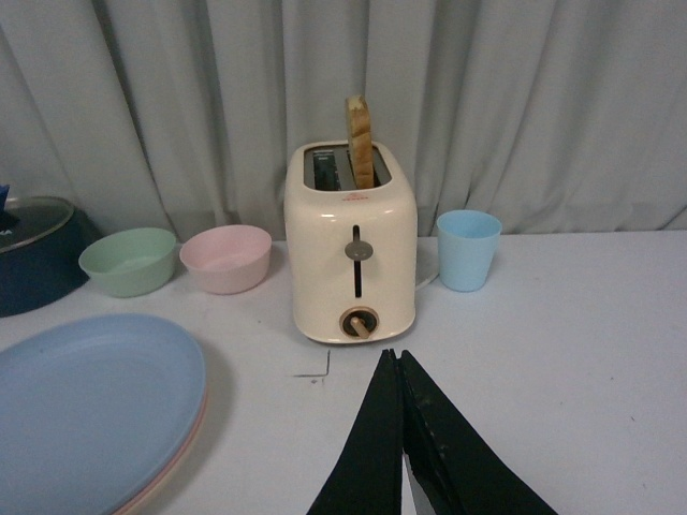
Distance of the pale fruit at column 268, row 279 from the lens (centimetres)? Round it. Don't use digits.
Not in the image

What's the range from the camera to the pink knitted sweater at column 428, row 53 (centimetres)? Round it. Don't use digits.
No pink knitted sweater visible

What depth would a depth sensor at the camera report for the blue plate at column 91, row 408 (centimetres)? Round it. Don't use digits.
Forty centimetres

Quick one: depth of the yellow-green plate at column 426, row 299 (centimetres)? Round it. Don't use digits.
Not visible

